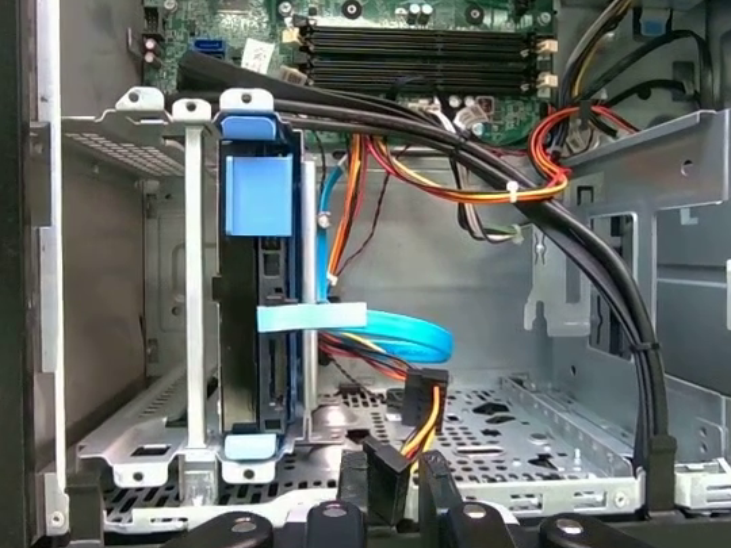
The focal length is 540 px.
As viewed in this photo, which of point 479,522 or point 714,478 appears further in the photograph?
point 714,478

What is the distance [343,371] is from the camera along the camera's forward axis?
0.33m

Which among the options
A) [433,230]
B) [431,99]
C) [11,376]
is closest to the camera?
[11,376]

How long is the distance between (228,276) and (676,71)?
1.060 feet

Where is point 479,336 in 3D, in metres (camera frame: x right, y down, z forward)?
(0.074, 0.040, 0.347)

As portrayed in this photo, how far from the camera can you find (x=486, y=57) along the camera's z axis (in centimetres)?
31.8

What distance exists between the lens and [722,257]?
0.19 m

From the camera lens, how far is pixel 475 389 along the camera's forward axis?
339mm

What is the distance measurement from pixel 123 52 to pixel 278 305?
0.19 metres

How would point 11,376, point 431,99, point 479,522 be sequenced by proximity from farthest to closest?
point 431,99
point 11,376
point 479,522

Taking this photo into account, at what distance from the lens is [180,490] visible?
17.7 centimetres

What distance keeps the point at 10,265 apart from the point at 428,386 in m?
0.14

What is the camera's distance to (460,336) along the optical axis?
1.133ft

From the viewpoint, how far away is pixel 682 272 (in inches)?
8.35

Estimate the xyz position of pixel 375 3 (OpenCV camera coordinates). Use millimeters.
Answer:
(6, -161, 314)

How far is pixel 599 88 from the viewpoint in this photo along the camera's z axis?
31.4cm

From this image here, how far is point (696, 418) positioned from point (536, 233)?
11.6cm

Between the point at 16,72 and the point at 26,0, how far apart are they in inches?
0.90

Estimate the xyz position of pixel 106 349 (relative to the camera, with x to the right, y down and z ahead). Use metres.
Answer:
(-0.122, 0.036, 0.250)

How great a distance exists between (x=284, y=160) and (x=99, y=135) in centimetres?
7.5

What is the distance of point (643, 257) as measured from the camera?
23.9 centimetres

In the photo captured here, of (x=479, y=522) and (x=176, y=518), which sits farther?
(x=176, y=518)

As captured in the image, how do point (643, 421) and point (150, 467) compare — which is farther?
point (643, 421)
